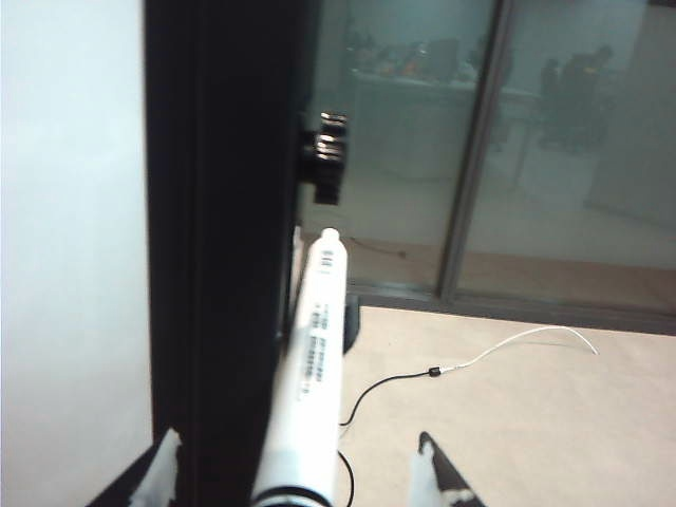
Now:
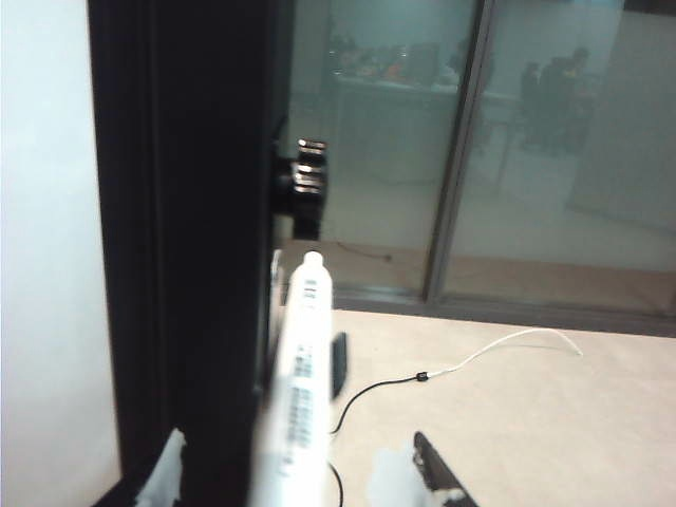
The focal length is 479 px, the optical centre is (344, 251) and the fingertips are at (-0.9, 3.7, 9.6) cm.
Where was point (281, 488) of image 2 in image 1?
[299, 411]
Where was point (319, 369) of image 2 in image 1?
[334, 322]
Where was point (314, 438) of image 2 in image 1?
[328, 376]
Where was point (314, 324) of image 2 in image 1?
[330, 287]
